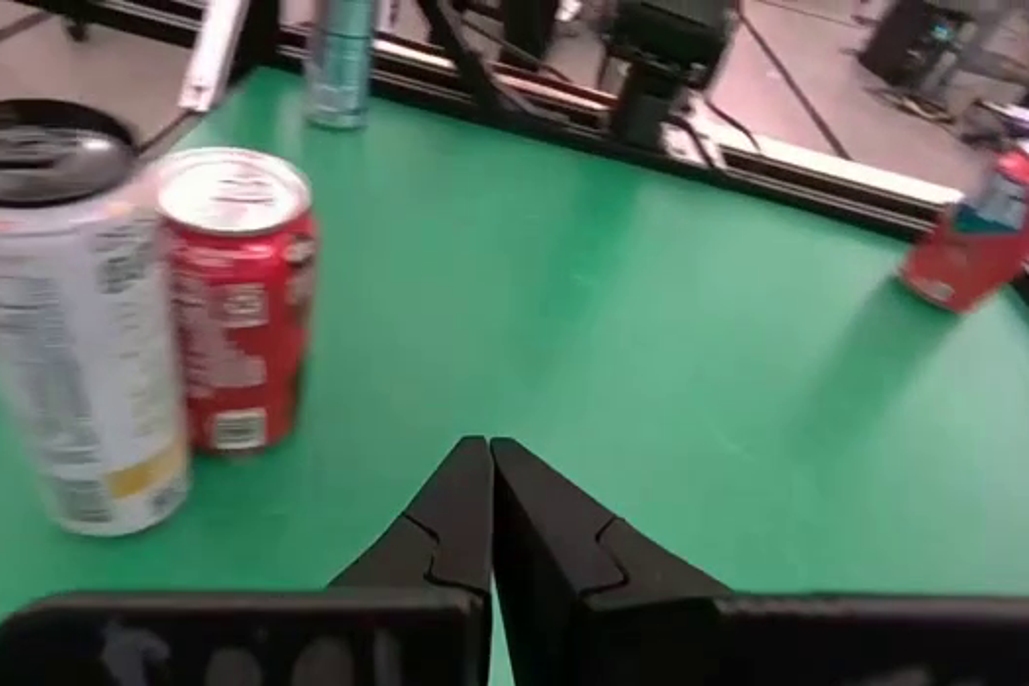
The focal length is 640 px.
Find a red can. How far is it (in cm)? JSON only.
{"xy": [236, 195], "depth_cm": 22.6}
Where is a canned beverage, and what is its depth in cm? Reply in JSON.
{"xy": [32, 206], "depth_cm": 15.1}
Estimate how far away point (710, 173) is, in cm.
58.8
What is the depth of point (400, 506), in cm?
29.1
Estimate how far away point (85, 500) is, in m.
0.23
